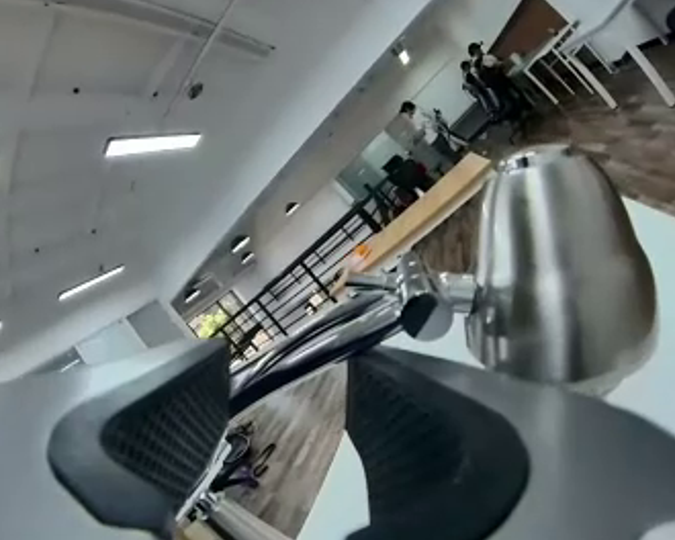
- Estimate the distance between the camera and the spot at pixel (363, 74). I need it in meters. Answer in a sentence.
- It's 3.10 m away.
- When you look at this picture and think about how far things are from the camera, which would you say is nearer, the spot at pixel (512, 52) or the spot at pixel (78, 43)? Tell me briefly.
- Going with the spot at pixel (78, 43).
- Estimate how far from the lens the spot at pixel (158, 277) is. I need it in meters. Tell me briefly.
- 5.65 m or so.
